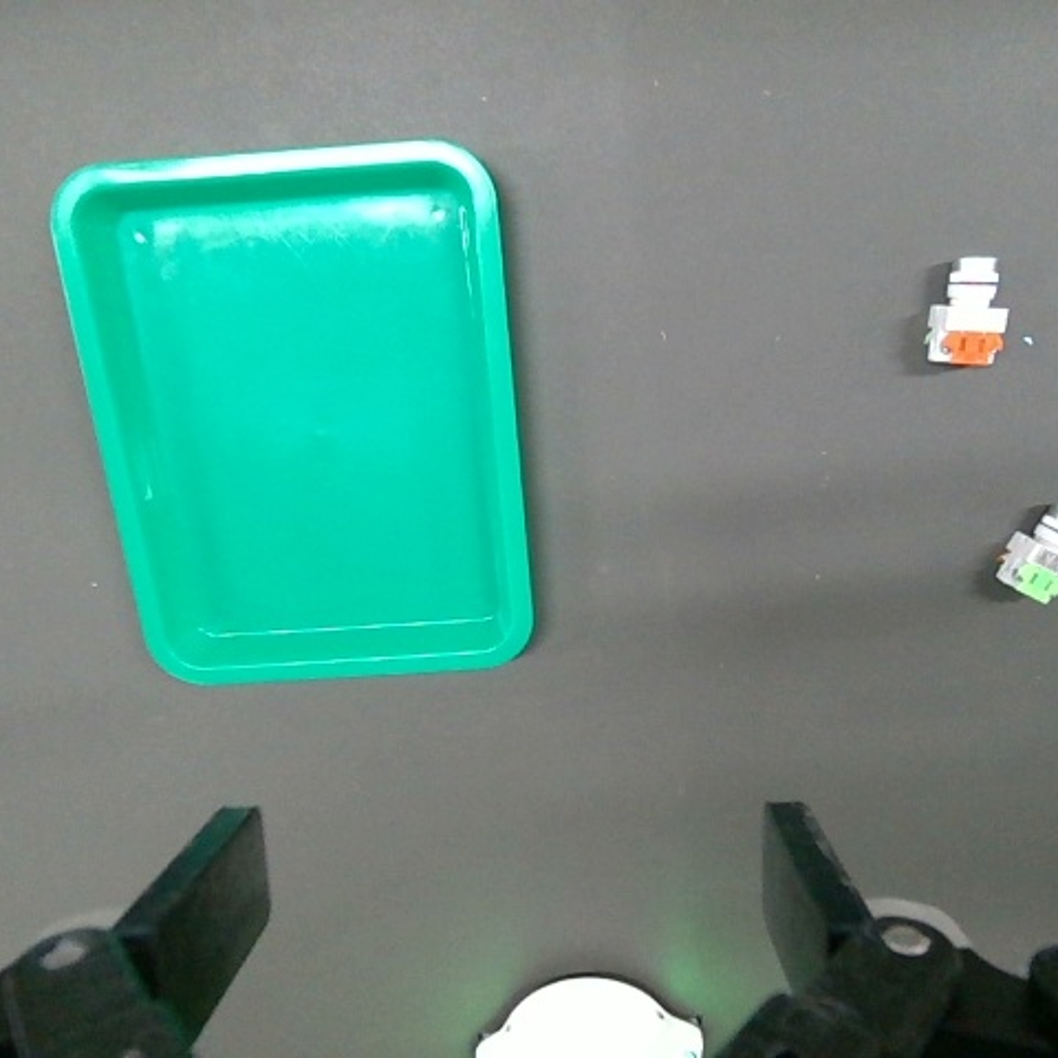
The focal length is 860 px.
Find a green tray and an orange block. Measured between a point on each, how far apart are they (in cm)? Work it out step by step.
Green tray: pixel (300, 419), depth ≈ 55.9 cm
Orange block: pixel (968, 318), depth ≈ 51.4 cm
Offset across the image ≈ 42.1 cm
Depth offset = 55.9 − 51.4 = 4.5 cm
Total distance = √(offset across the image² + depth offset²) = √(42.1² + 4.5²) = 42.3 cm
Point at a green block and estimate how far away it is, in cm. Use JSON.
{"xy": [1043, 556], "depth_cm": 56.5}
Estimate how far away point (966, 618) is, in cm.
60.2
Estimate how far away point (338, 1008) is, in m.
0.706
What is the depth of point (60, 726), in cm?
62.8
